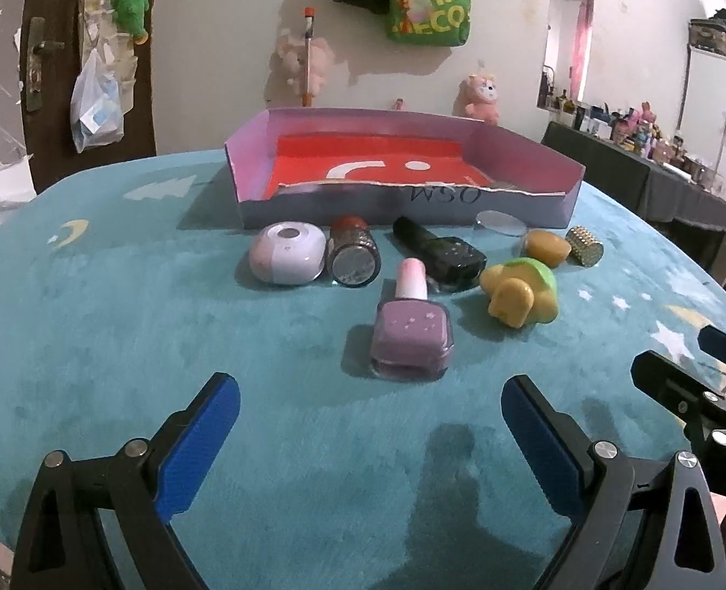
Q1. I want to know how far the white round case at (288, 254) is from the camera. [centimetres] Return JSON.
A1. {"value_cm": 17.9}

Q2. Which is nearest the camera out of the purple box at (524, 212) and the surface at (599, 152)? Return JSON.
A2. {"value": "purple box at (524, 212)"}

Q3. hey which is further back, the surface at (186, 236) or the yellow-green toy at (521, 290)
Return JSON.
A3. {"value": "surface at (186, 236)"}

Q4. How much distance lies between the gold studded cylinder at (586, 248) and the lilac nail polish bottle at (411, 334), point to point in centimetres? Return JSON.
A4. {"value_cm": 18.9}

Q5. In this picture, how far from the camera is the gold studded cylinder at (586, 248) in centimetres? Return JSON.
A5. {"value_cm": 22.5}

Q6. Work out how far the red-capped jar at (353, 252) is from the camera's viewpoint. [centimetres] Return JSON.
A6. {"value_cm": 18.3}

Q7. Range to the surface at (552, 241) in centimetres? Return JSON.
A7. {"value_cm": 22.7}

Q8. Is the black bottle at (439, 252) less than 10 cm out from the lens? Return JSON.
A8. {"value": false}

